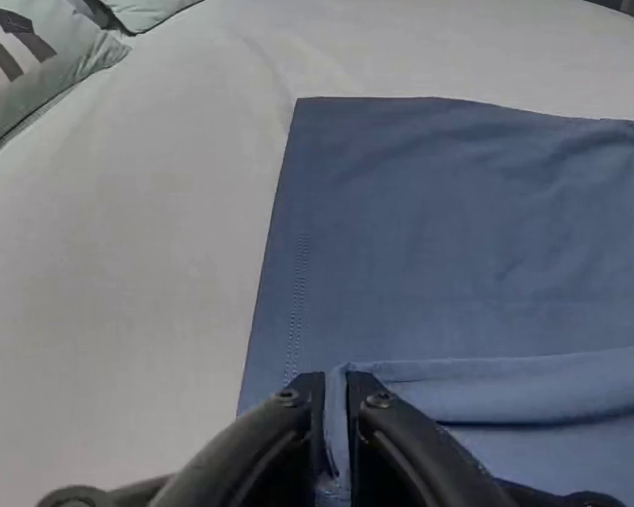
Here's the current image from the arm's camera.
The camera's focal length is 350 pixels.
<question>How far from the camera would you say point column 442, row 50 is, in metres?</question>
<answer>Somewhere near 0.311m.</answer>
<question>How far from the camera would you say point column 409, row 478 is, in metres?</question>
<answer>Somewhere near 0.064m.</answer>
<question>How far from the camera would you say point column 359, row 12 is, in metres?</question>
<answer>Somewhere near 0.423m.</answer>
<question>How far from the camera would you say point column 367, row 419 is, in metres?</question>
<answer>Somewhere near 0.084m.</answer>
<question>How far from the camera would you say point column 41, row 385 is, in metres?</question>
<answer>Somewhere near 0.128m.</answer>
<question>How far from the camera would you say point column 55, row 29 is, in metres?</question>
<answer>Somewhere near 0.307m.</answer>
